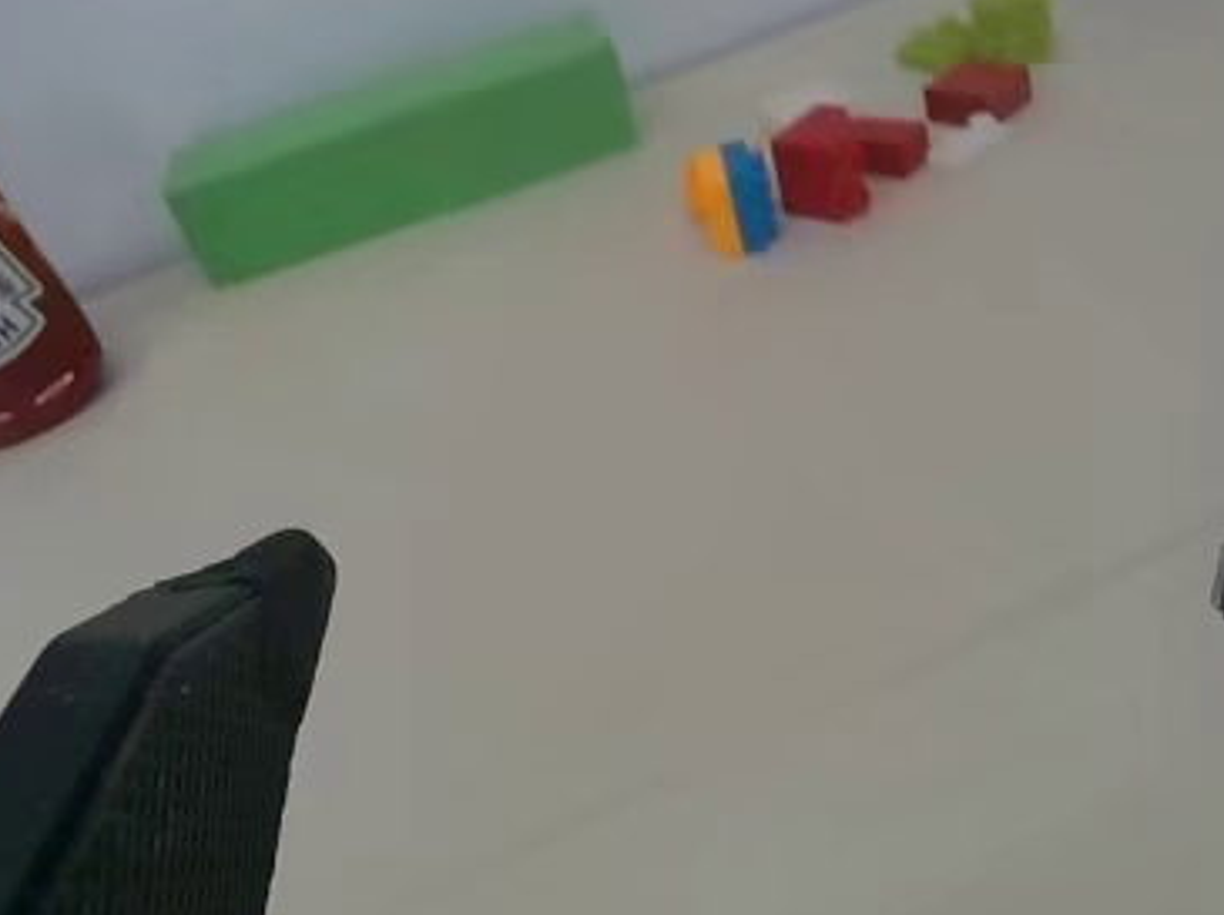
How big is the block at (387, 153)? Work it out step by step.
Actual size ≈ 20.4 cm
Edges: (177, 224), (623, 76)
Apparent size = √((623 − 177)² + (224 − 76)²) = 470 px
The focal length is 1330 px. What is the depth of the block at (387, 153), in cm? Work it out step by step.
Depth = focal length × actual size ÷ apparent size = 1330 × 20.4 ÷ 470 = 57.7 cm
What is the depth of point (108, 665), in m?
0.074
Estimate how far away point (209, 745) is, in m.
0.078
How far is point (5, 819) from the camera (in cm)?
6.3
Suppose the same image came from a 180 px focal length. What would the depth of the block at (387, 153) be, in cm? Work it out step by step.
Depth = focal length × actual size ÷ apparent size = 180 × 20.4 ÷ 470 = 7.8 cm
